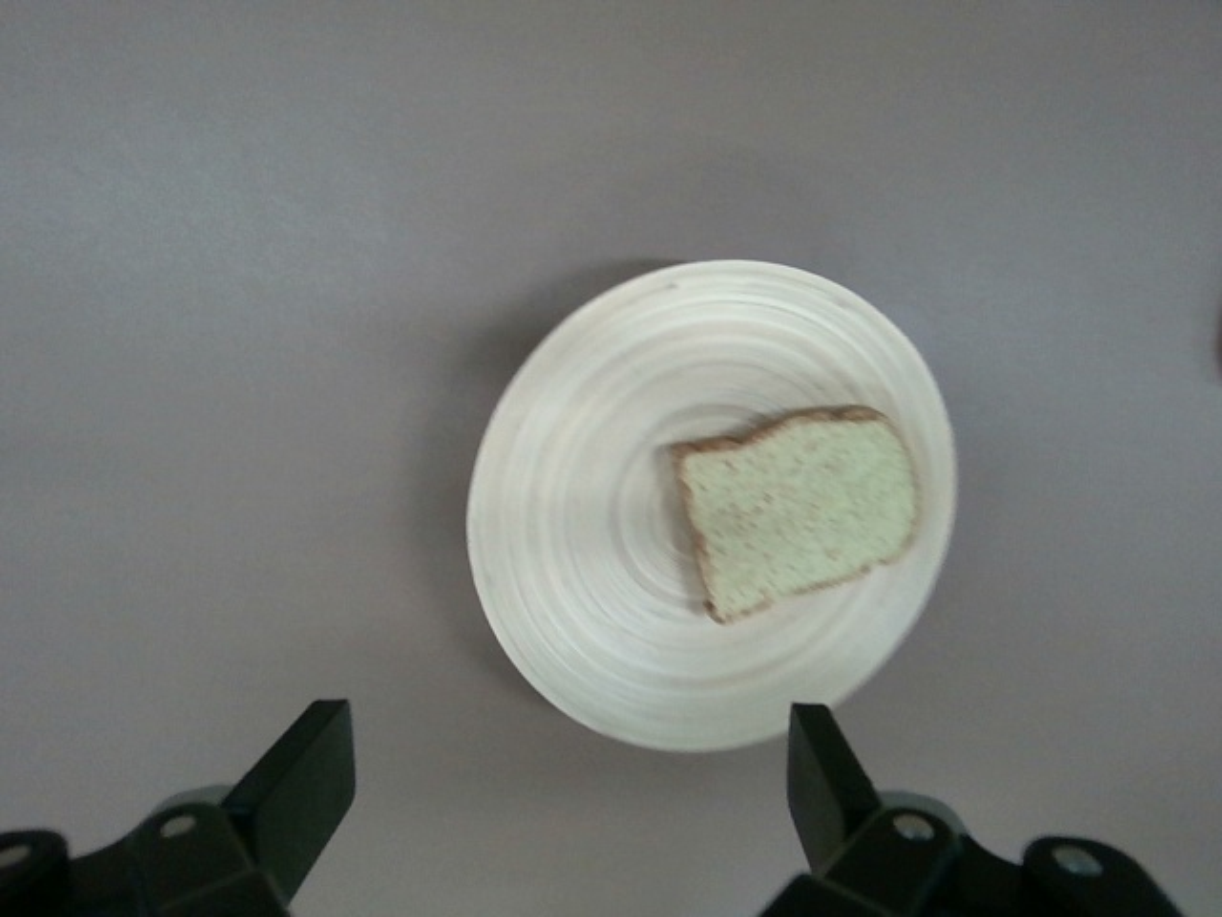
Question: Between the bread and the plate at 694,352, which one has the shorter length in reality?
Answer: The bread.

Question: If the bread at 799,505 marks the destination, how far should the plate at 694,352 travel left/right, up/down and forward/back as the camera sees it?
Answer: Right 0.067 meters, then down 0.091 meters, then forward 0.023 meters.

